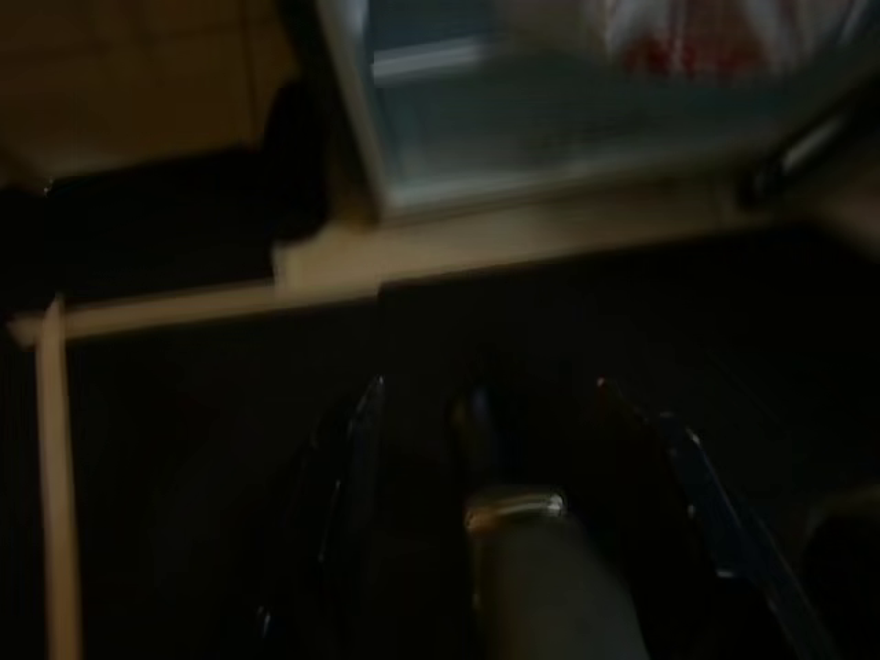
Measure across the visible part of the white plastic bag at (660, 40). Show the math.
Actual size ~ 21.1 cm
Edge pixels: (542, 40), (847, 40)
Size in the image = 847 - 542 = 305 px
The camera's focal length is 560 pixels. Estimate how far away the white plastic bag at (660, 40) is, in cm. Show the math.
Distance from the camera = focal length * actual size / size in the image = 560 * 21.1 / 305 = 38.7 cm
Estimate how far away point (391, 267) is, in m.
0.712
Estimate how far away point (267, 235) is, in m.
0.718
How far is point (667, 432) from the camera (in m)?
0.083
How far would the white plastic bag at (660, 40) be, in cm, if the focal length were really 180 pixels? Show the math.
Distance from the camera = focal length * actual size / size in the image = 180 * 21.1 / 305 = 12.5 cm
